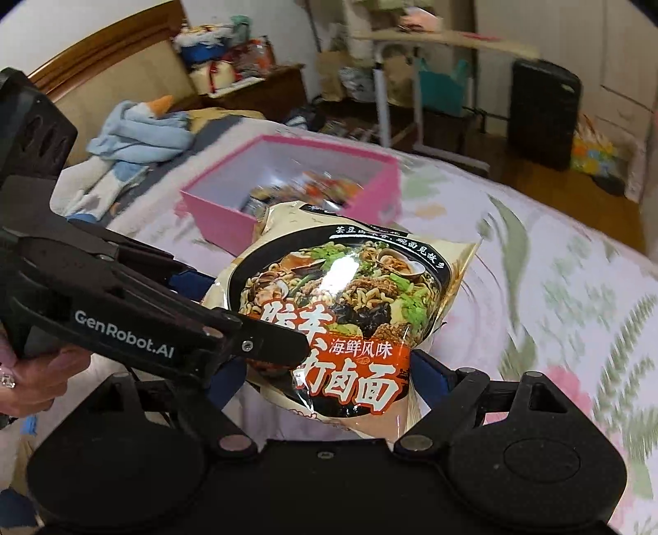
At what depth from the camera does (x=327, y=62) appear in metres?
1.469

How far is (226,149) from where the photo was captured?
2.631 feet

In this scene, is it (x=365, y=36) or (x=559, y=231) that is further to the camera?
(x=365, y=36)

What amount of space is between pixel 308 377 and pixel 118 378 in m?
0.080

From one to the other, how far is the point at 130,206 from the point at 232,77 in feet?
2.658

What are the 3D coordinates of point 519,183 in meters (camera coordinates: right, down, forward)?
(0.888, -0.464, 1.137)

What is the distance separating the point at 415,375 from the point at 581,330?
1.083ft

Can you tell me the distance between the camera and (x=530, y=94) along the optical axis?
965 mm

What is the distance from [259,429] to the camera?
0.305 metres

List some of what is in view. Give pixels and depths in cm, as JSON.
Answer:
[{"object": "black case", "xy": [543, 111], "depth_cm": 98.3}, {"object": "blue-and-white plush toy", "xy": [132, 140], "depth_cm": 75.3}]

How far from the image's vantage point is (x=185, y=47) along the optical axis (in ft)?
2.933

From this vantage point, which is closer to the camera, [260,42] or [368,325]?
[368,325]

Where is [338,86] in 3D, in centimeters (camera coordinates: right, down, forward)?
(8.4, -118.9, 155.6)

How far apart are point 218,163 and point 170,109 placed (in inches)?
34.30

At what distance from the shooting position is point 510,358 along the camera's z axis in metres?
0.294

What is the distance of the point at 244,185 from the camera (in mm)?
552

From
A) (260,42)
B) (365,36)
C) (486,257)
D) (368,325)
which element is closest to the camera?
(368,325)

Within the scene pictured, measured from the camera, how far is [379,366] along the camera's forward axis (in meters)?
0.130
